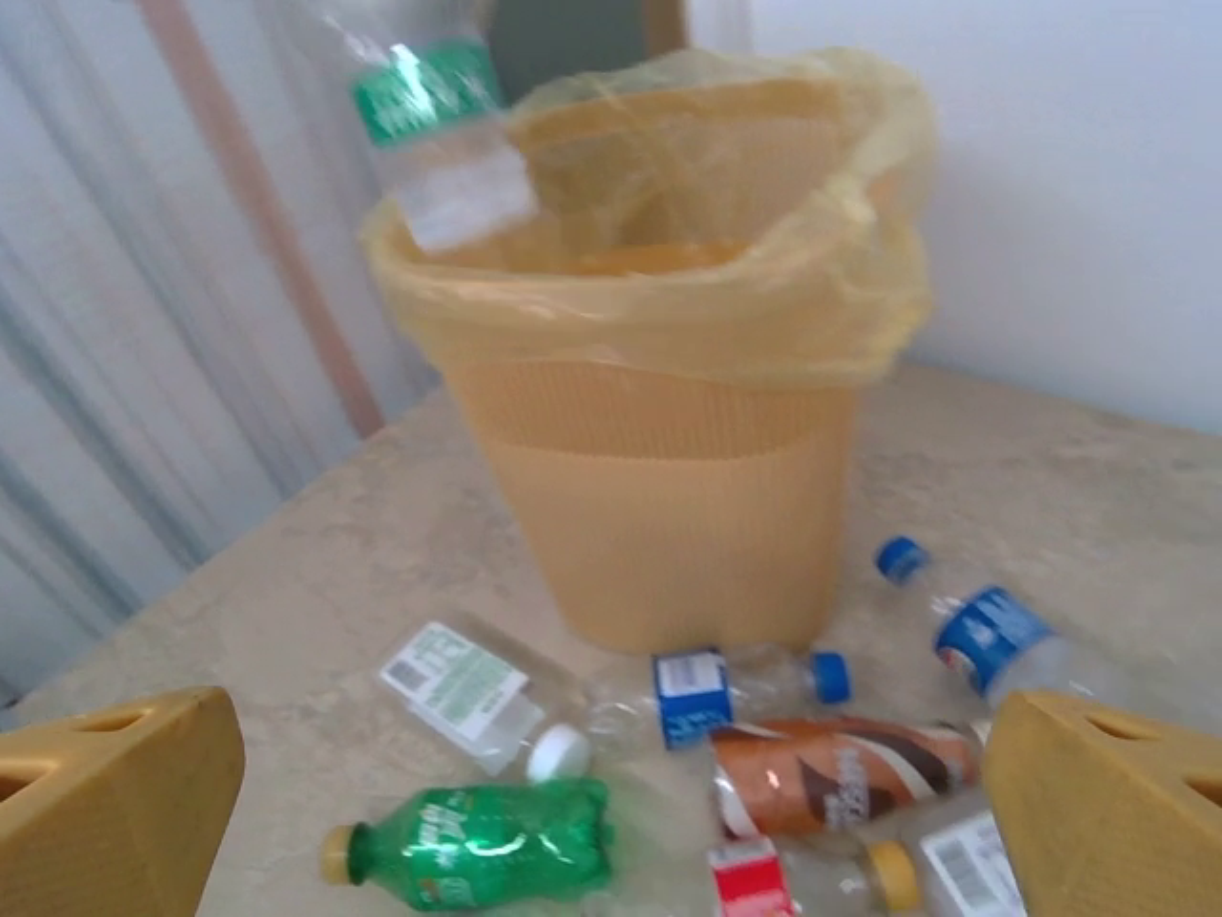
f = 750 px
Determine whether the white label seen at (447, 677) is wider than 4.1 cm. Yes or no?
yes
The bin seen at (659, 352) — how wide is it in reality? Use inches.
It measures about 8.7 in.
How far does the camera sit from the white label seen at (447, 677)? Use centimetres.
Looks like 48.8 cm.
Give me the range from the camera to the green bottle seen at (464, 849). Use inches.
Approximately 15.1 in.
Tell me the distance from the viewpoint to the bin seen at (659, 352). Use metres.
It's about 0.311 m away.
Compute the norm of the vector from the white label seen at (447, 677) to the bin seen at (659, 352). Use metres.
Somewhere around 0.286 m.
